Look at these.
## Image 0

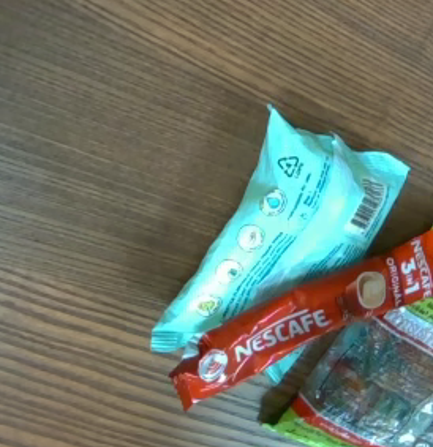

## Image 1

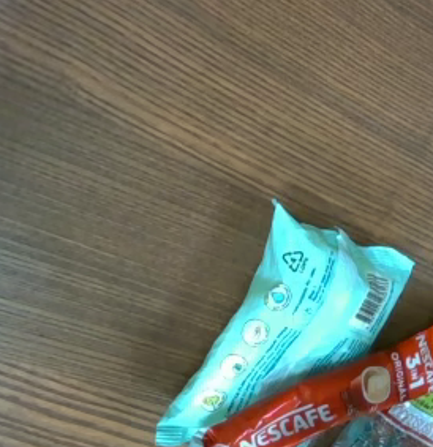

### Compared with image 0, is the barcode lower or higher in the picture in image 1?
lower

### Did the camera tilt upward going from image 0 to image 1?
yes

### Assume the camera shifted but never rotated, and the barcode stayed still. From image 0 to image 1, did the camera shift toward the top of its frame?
yes

